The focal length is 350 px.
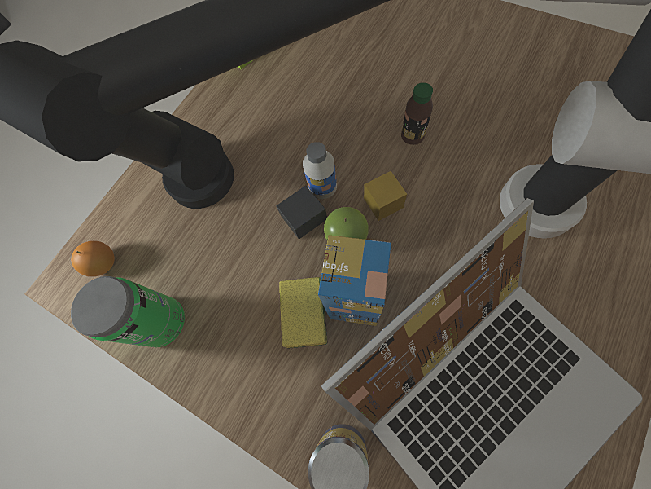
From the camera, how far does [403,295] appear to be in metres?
0.554

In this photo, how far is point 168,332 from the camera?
1.724ft

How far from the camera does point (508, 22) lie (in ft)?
2.394

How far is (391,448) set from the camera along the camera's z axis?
0.473 meters

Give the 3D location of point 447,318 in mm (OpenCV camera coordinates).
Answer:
(148, 90, 427)

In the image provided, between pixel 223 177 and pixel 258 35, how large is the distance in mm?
268

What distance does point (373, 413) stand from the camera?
17.85 inches

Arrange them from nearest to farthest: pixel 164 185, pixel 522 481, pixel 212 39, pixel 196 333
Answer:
1. pixel 212 39
2. pixel 522 481
3. pixel 196 333
4. pixel 164 185

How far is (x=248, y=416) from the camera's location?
51.3 centimetres

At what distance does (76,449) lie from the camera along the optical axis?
4.316 ft

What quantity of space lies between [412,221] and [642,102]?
316 millimetres

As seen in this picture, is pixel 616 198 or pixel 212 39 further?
pixel 616 198

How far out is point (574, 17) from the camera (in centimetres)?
182.5

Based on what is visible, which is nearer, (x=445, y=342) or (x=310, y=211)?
(x=445, y=342)

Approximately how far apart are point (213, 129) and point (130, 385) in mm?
1170

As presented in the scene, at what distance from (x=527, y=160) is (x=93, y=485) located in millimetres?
1702

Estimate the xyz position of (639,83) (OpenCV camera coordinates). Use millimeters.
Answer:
(306, -157, 342)
